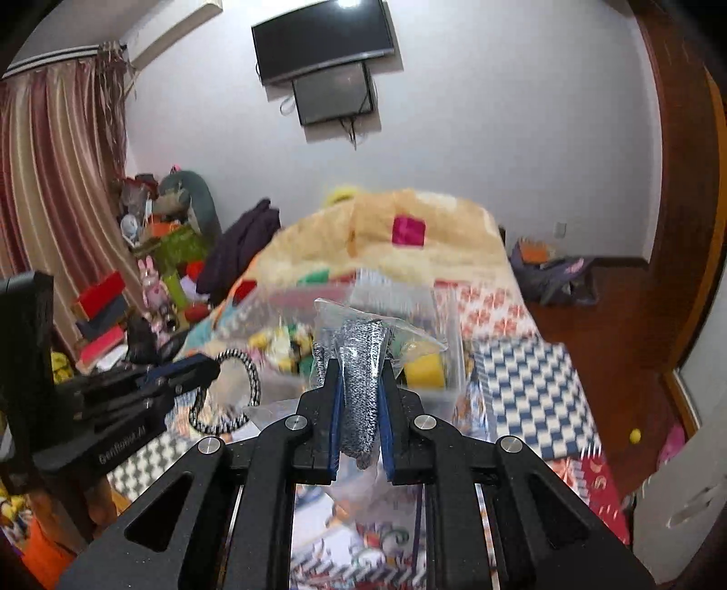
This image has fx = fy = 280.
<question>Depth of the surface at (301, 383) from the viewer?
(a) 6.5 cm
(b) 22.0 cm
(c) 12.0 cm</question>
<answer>b</answer>
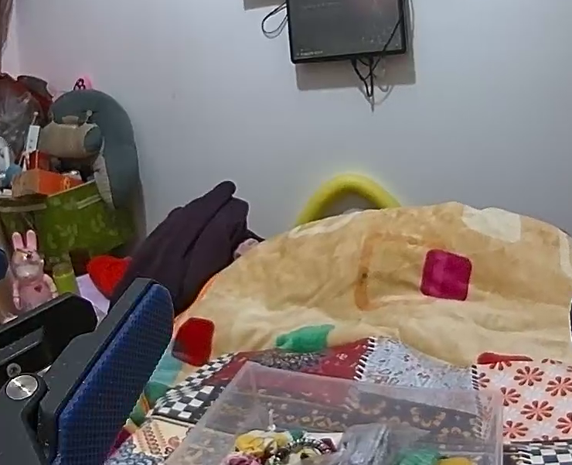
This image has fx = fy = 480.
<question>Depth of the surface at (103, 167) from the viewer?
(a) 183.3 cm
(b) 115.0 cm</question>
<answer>a</answer>
